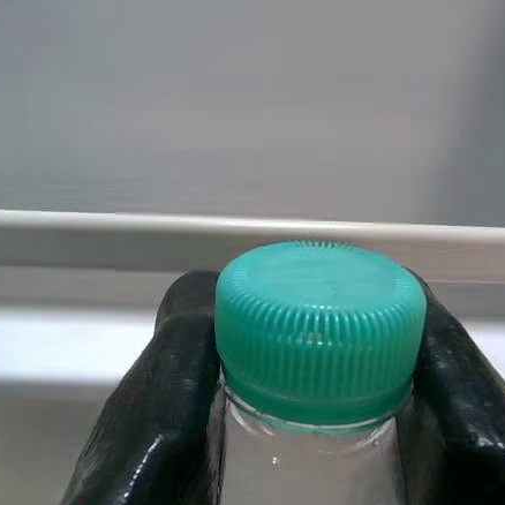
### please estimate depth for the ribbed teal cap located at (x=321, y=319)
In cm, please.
About 6.1 centimeters.

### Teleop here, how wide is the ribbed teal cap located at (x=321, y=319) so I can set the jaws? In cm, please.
About 2.9 centimeters.

